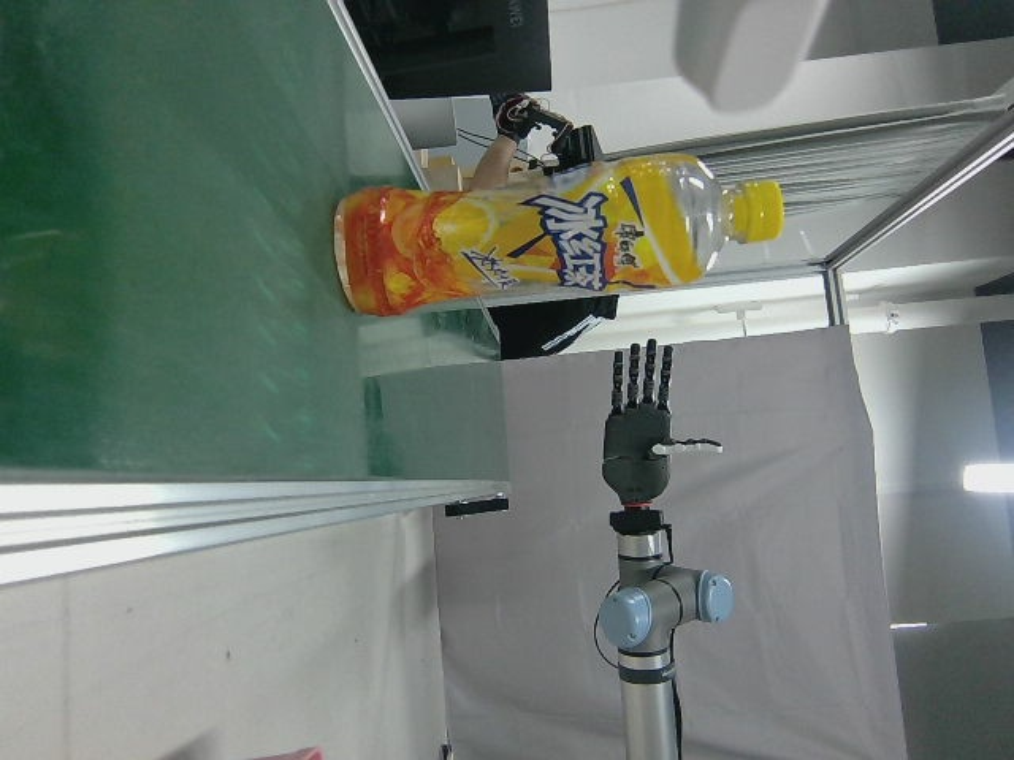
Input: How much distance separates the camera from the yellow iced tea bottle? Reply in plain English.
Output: About 314 mm.
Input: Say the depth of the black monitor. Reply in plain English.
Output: About 1058 mm.
